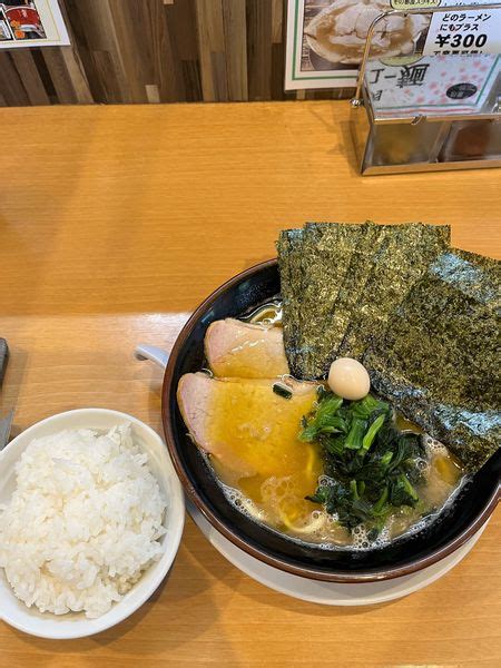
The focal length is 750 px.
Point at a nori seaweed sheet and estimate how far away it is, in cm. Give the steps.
Position in the image: (312, 285)
Edge pixels: (294, 374), (324, 223)
Span in pixels = √((324 - 294)² + (374 - 223)²) = 154 px
Real span ≈ 10.2 cm
Depth = focal length · real span / span in pixels = 750 · 10.2 / 154 = 49.7 cm
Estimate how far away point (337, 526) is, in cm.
45.1
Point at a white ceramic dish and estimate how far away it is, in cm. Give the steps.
Position in the image: (330, 588)
Edge pixels: (207, 539), (443, 575)
Span in pixels = √((443 - 207)² + (575 - 539)²) = 239 px
Real span ≈ 13.9 cm
Depth = focal length · real span / span in pixels = 750 · 13.9 / 239 = 43.6 cm
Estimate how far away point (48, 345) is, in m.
0.55
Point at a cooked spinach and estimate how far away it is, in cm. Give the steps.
Position in the image: (363, 460)
Edge pixels: (322, 386), (387, 517)
Span in pixels = √((387 - 322)² + (517 - 386)²) = 146 px
Real span ≈ 8.8 cm
Depth = focal length · real span / span in pixels = 750 · 8.8 / 146 = 45.2 cm
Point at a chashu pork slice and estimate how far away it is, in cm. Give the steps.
Position in the image: (247, 422)
Edge pixels: (177, 395), (311, 451)
Span in pixels = √((311 - 177)² + (451 - 395)²) = 145 px
Real span ≈ 9.1 cm
Depth = focal length · real span / span in pixels = 750 · 9.1 / 145 = 47.1 cm
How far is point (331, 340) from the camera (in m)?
0.49
